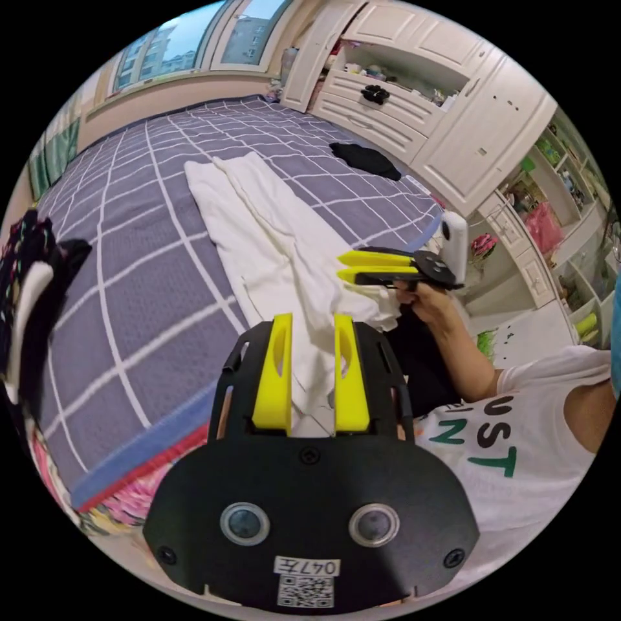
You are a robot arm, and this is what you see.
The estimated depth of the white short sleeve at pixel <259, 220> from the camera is 15.5 in.
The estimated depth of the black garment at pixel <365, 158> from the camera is 33.1 in.
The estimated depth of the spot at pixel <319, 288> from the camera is 13.6 in.
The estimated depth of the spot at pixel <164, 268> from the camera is 11.0 in.
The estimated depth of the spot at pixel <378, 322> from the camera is 14.7 in.
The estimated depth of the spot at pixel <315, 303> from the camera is 12.7 in.
